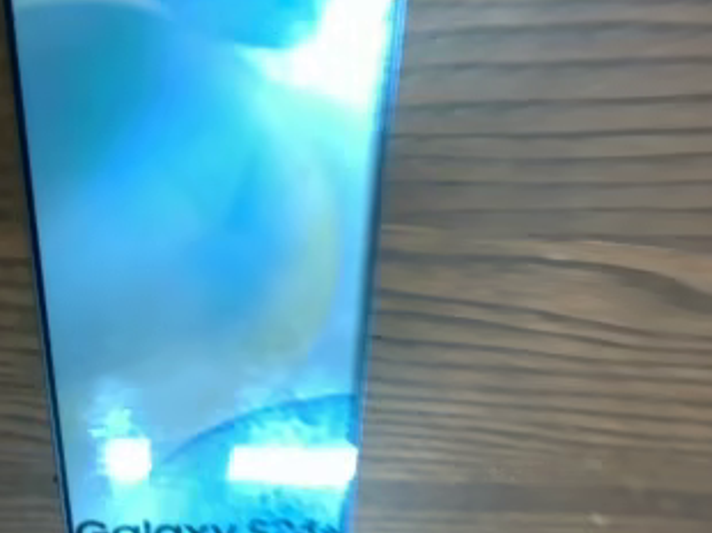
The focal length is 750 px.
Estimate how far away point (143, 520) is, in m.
0.196
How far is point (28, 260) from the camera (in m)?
0.171
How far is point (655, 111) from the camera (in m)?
0.168
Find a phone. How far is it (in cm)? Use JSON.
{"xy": [203, 53], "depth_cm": 14.5}
